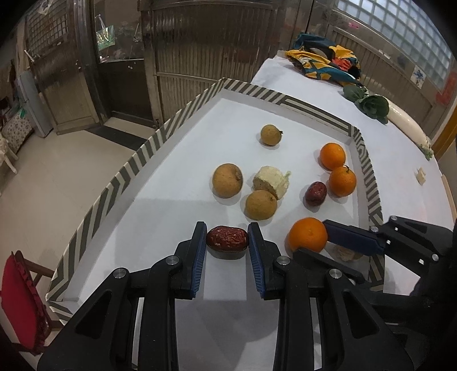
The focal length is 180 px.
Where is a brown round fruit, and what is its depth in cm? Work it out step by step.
Location: (227, 177)
Endpoints: (222, 164), (232, 196)
Apparent span = √((232 − 222)² + (196 − 164)²) = 34 px
Physical span ≈ 2.7 cm
Distance from the camera = focal length × physical span ÷ apparent span = 180 × 2.7 ÷ 34 = 14.3 cm
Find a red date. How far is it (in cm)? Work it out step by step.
Location: (222, 239)
Endpoints: (226, 252), (227, 226)
Apparent span = √((227 − 226)² + (252 − 226)²) = 26 px
Physical span ≈ 1.7 cm
Distance from the camera = focal length × physical span ÷ apparent span = 180 × 1.7 ÷ 26 = 11.8 cm
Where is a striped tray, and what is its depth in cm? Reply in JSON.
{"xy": [96, 215], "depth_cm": 10.0}
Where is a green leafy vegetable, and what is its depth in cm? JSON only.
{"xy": [353, 93], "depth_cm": 34.4}
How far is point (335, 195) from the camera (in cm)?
16.7
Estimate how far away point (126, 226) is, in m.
0.128
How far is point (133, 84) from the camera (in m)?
1.058
